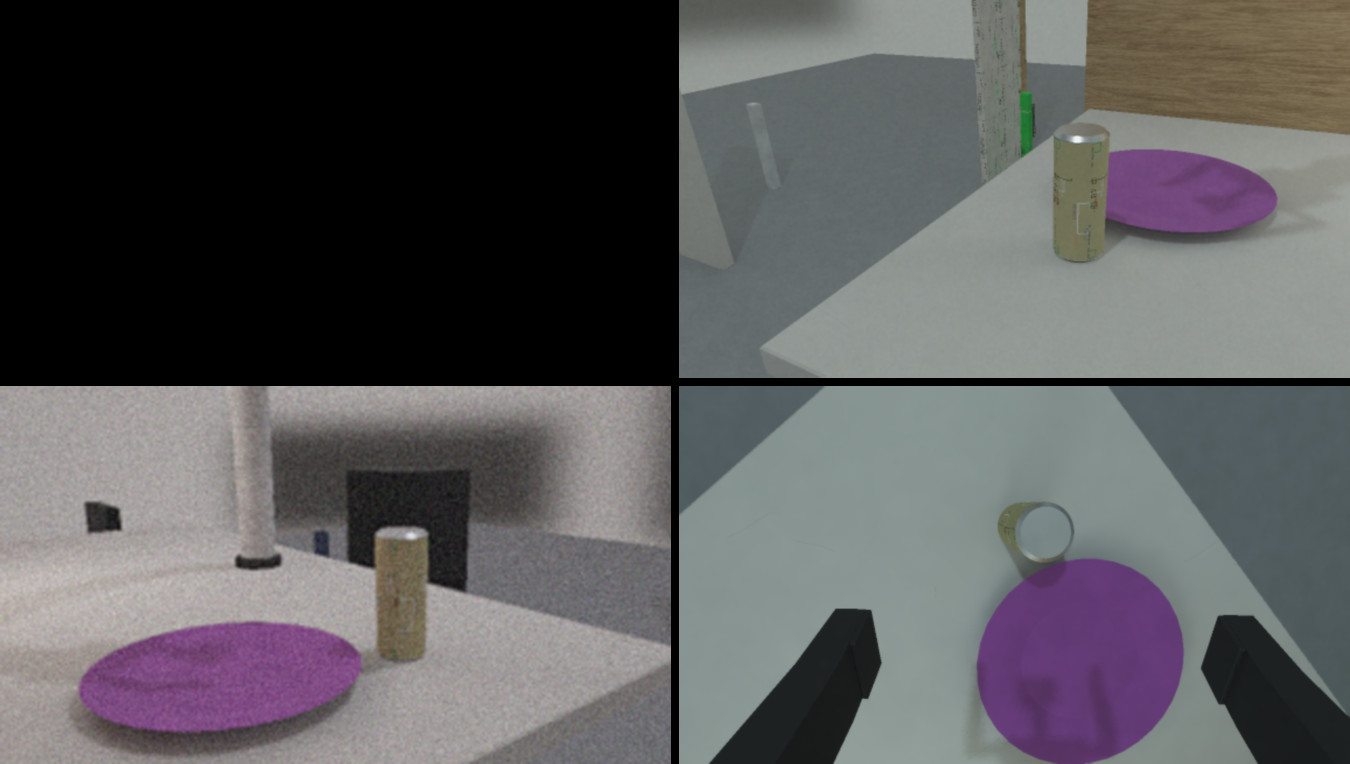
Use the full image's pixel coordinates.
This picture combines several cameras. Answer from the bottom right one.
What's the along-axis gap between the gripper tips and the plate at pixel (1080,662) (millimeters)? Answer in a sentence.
The plate at pixel (1080,662) lies ahead of the gripper tips, along the gripper axis, by 296 mm.
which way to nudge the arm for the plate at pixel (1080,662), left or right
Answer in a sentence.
For alignment with the plate at pixel (1080,662), the direction of travel is right.
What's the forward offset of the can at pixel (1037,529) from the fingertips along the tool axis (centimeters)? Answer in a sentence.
Along where the gripper points, the separation between its tips and the can at pixel (1037,529) is 23 cm.
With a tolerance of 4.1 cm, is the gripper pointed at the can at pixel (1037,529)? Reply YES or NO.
NO
